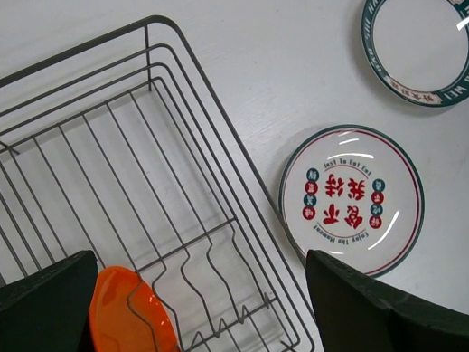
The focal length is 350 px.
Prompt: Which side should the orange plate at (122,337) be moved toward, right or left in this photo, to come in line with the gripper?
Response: right

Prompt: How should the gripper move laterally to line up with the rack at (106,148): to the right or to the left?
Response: left

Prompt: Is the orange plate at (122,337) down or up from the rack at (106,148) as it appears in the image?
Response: down

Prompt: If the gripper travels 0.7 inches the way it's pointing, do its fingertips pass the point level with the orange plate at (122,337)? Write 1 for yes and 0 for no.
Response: 0

